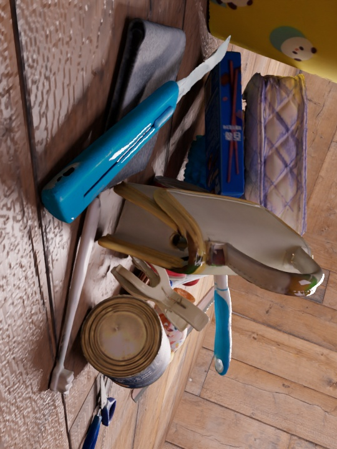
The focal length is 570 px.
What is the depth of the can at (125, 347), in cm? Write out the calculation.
Opposite edges: (125, 294), (125, 387)
True size across the line of sight ≈ 9.0 cm
Apparent size = 387 − 294 = 93 px
Depth = focal length × true size / apparent size = 570 × 9.0 / 93 = 55.2 cm
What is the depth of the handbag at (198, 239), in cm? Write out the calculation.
Opposite edges: (98, 239), (320, 285)
True size across the line of sight ≈ 18.3 cm
Apparent size = √((320 − 98)² + (285 − 239)²) = 227 px
Depth = focal length × true size / apparent size = 570 × 18.3 / 227 = 46.0 cm
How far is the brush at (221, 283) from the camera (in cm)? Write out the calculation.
Opposite edges: (192, 142), (228, 369)
True size across the line of sight ≈ 29.8 cm
Apparent size = √((228 − 192)² + (369 − 142)²) = 230 px
Depth = focal length × true size / apparent size = 570 × 29.8 / 230 = 73.9 cm
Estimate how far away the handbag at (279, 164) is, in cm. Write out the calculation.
Opposite edges: (301, 74), (301, 235)
True size across the line of sight ≈ 18.3 cm
Apparent size = 235 − 74 = 161 px
Depth = focal length × true size / apparent size = 570 × 18.3 / 161 = 64.8 cm
